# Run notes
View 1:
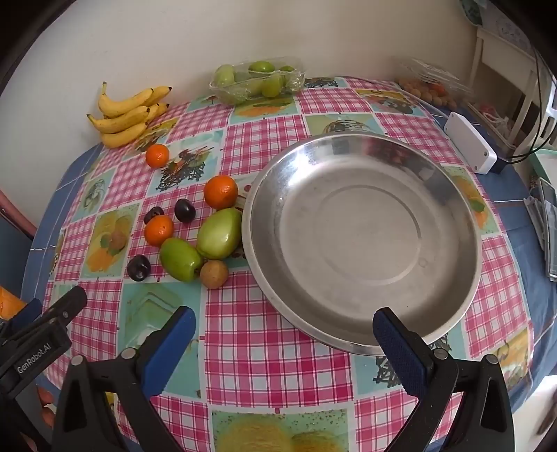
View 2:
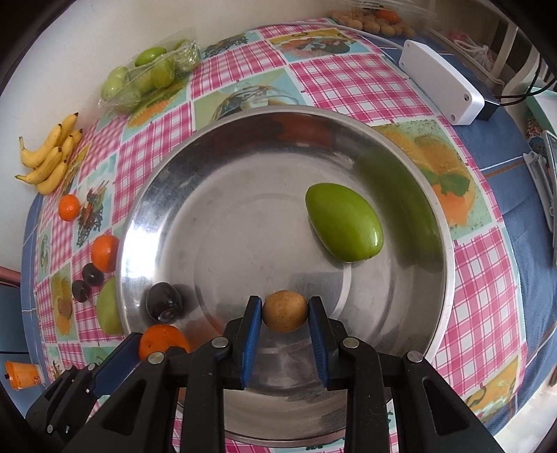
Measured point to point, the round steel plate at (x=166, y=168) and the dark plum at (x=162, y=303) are 10.3 centimetres apart.
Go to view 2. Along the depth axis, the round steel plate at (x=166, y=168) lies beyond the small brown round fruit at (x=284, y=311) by 3.2 centimetres.
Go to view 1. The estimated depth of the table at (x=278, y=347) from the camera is 16.0 centimetres.
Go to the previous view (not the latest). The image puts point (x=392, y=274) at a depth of 17.6 centimetres.
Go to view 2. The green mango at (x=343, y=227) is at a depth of 11.2 centimetres.
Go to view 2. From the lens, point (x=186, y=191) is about 16.1 centimetres away.
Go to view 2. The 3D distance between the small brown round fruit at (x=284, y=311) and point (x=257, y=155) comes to 11.8 centimetres.
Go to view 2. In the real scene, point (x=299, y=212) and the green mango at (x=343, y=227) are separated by 4.5 centimetres, point to point.
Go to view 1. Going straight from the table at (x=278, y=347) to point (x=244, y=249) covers 8.5 centimetres.
